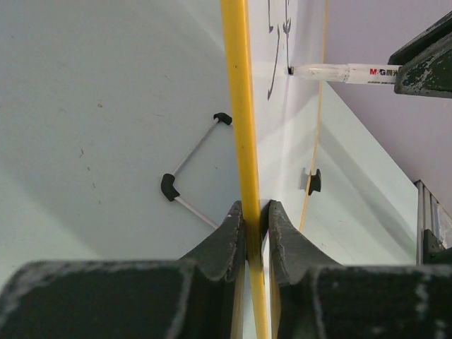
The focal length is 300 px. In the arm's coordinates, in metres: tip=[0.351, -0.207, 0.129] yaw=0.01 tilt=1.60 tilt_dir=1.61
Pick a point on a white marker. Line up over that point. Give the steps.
White marker: at (353, 73)
Going straight down, the gripper lands at: (259, 208)
Gap right in the picture ~ 0.014 m
Gap up in the picture ~ 0.055 m
Picture right, in the arm's axes = (cos(yaw), sin(yaw)) = (cos(0.01), sin(0.01)) = (1.000, 0.010)
Picture up, in the arm's axes = (-sin(yaw), cos(yaw)) = (-0.010, 1.000)
Move = gap right * picture right + gap up * picture up = 0.014 * (1.000, 0.010) + 0.055 * (-0.010, 1.000) = (0.013, 0.055) m
Goal = tip + move = (0.351, -0.207) + (0.013, 0.055) = (0.364, -0.152) m
Distance to move = sqrt(0.013**2 + 0.055**2) = 0.057 m
Lined up before moving (within 0.02 m)? 0.057 >= 0.02, so no
